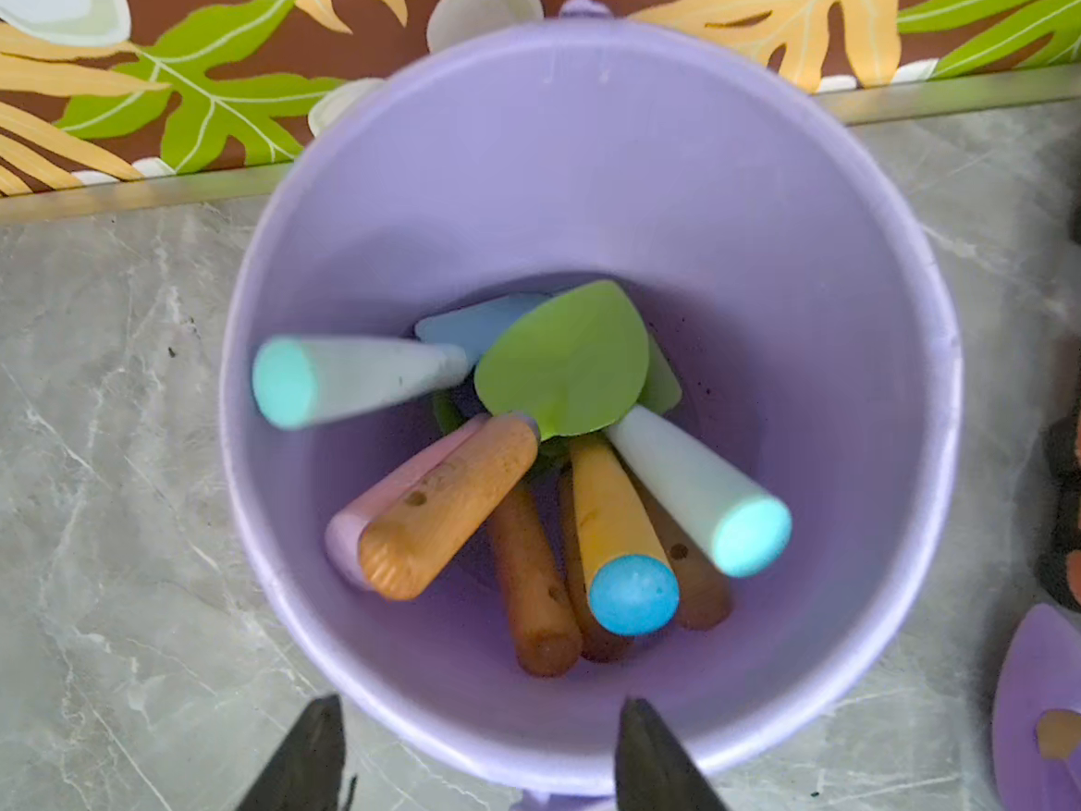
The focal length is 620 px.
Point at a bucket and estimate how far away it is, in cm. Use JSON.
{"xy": [554, 158], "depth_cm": 23.2}
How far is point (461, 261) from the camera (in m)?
0.26
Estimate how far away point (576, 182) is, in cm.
24.2
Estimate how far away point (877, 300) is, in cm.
17.9
